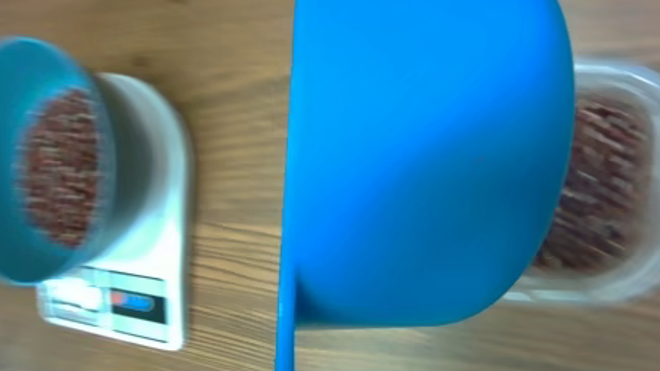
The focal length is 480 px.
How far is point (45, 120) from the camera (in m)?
0.376
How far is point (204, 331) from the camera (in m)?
0.394
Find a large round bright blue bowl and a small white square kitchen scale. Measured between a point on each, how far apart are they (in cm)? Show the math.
Large round bright blue bowl: pixel (19, 73), depth ≈ 34.9 cm
Small white square kitchen scale: pixel (118, 299), depth ≈ 40.4 cm
Offset across the image ≈ 18.1 cm
Depth offset = 40.4 - 34.9 = 5.5 cm
Straight-line distance = √(offset across the image² + depth offset²) = √(18.1² + 5.5²) = 18.9 cm
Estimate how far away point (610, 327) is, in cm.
28.1
